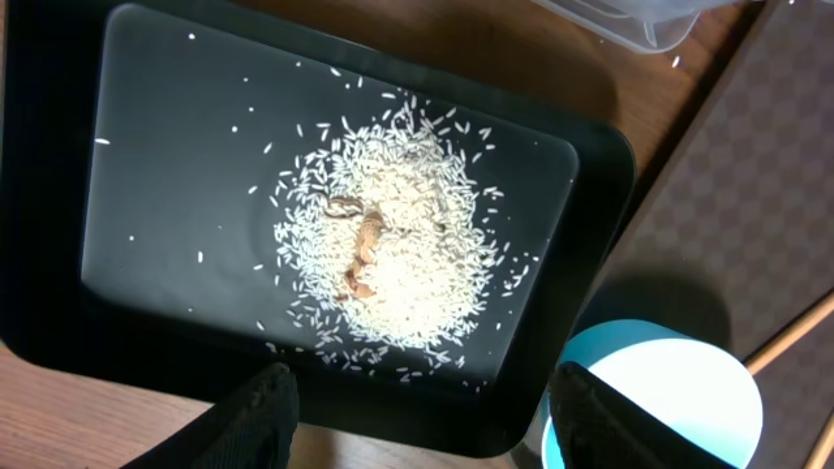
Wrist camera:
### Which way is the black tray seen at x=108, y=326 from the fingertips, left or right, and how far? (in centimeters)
The arm's lateral step to align the jaws with the black tray seen at x=108, y=326 is 17.6 cm left.

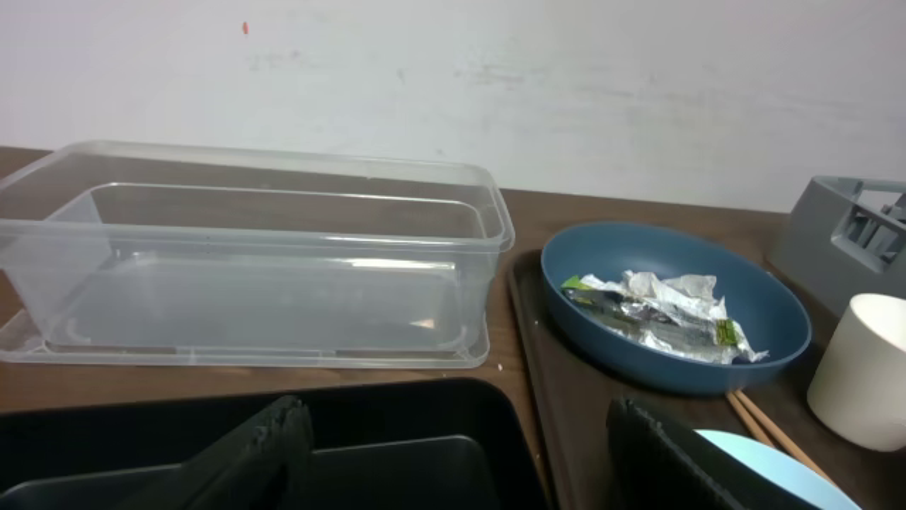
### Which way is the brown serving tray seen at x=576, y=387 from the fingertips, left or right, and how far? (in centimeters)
The arm's lateral step to align the jaws with the brown serving tray seen at x=576, y=387 is 8.5 cm right.

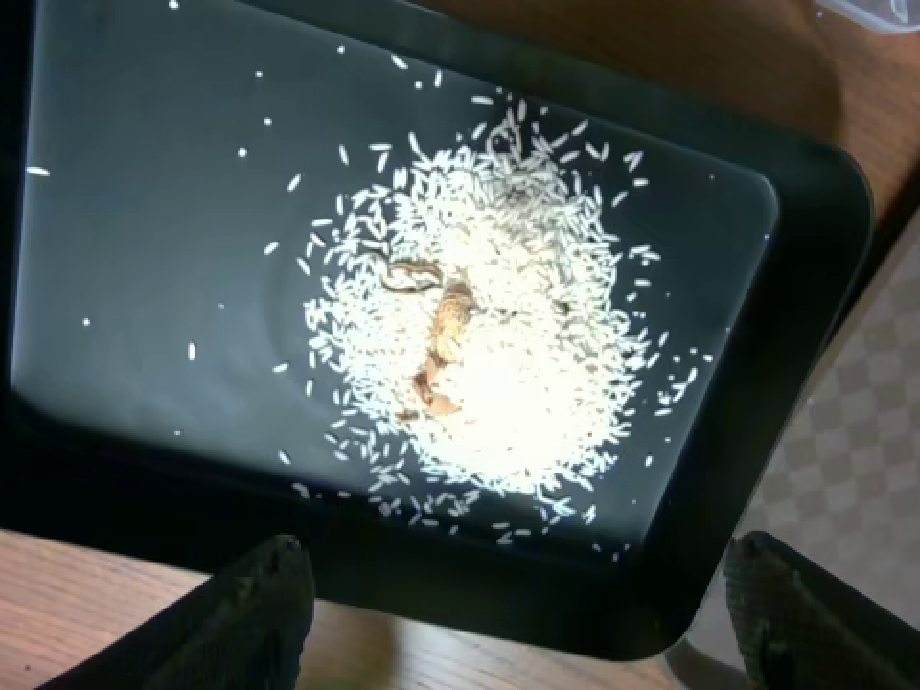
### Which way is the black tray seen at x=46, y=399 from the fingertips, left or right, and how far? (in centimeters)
The arm's lateral step to align the jaws with the black tray seen at x=46, y=399 is 17.1 cm left.

